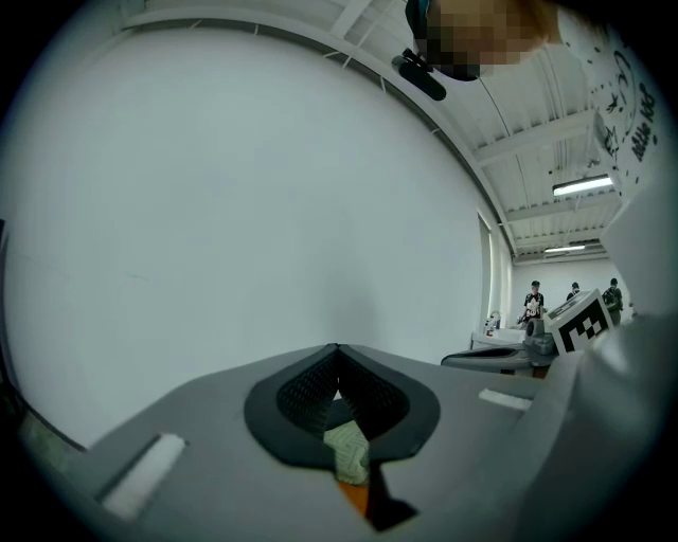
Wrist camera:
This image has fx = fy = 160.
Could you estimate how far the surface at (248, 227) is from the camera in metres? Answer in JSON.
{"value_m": 0.423}
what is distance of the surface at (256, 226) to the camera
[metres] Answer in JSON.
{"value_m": 0.435}
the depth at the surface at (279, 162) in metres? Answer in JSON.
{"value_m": 0.478}
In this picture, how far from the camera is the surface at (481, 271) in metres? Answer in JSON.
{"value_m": 1.436}
